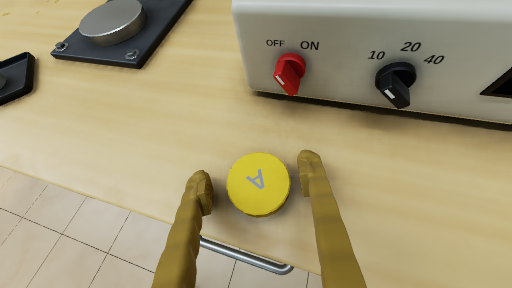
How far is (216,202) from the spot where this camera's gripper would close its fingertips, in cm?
4.3

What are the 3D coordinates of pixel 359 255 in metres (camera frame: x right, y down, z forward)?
(0.075, 0.081, 0.143)

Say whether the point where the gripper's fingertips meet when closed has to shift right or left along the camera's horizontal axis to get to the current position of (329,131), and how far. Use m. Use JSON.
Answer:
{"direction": "right", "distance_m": 0.074}

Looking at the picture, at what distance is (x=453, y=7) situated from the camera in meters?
0.112

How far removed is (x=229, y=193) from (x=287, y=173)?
0.165ft

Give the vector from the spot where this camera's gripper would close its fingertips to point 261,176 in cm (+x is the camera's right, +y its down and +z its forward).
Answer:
(0.6, 0.1, -0.8)

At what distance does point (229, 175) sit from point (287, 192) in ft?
0.166

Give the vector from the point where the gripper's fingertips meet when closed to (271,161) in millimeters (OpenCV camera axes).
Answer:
(15, -11, -2)

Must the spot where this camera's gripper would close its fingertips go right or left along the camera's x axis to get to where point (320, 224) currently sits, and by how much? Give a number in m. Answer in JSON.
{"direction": "right", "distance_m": 0.029}

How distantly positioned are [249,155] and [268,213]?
51 mm

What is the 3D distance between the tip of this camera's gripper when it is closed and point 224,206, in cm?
3.9

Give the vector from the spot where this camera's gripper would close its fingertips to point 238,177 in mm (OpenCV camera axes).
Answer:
(-13, 2, -5)

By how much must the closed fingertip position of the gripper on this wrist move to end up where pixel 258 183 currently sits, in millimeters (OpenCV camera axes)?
(3, 7, -10)

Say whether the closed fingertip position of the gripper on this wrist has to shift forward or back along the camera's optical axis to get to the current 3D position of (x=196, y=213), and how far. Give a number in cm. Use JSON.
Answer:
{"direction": "back", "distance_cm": 5.5}

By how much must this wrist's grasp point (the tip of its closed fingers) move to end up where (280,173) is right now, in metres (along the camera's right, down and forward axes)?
(0.022, -0.001, -0.008)

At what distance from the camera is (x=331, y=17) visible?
13.1 centimetres

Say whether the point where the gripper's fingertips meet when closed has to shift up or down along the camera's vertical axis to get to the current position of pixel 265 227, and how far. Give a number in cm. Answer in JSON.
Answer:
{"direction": "down", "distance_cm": 4.2}

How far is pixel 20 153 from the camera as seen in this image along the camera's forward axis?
0.232 m

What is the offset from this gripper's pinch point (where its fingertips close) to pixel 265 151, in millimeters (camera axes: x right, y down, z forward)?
(11, -19, 21)

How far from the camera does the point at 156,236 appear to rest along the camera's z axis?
3.413 ft
